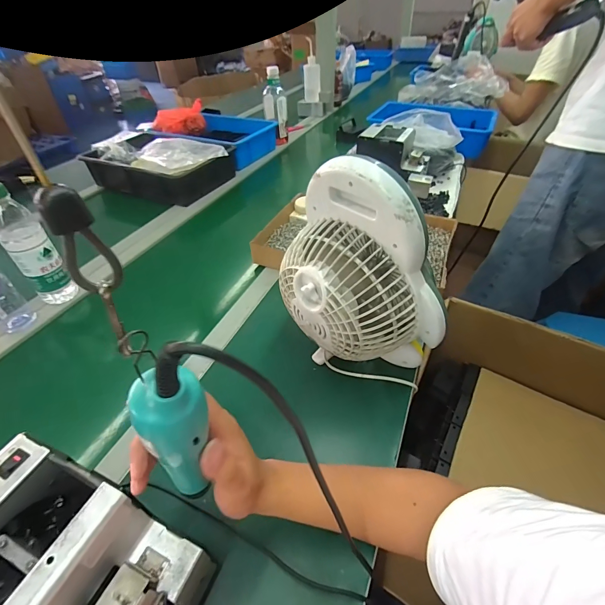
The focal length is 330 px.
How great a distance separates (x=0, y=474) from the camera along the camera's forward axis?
0.864 feet

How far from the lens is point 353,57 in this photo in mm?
1738

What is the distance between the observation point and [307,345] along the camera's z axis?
1.743 ft

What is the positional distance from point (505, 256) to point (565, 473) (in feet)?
1.524

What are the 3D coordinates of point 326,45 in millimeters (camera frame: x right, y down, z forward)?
(106, -1126, 1453)

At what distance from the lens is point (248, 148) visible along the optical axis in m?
1.121

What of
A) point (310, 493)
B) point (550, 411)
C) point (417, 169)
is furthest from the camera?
point (417, 169)

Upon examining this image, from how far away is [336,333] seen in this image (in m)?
0.413

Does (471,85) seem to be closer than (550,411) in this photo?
No

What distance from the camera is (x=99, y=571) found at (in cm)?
26.0

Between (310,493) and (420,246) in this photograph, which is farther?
(420,246)

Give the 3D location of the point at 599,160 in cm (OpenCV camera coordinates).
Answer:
(56.2, -26.8, 62.6)

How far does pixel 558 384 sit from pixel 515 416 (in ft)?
0.354

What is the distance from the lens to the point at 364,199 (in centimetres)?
36.5

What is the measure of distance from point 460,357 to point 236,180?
0.859m

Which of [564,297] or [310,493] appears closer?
[310,493]

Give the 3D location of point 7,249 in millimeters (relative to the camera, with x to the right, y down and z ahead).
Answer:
(-487, -87, 547)

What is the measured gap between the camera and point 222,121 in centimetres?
133.6

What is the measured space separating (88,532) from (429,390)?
25.43 inches

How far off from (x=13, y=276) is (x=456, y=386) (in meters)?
0.890

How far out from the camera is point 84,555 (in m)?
0.233

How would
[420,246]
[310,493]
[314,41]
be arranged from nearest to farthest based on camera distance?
[310,493] < [420,246] < [314,41]

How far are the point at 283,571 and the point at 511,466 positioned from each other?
548 millimetres
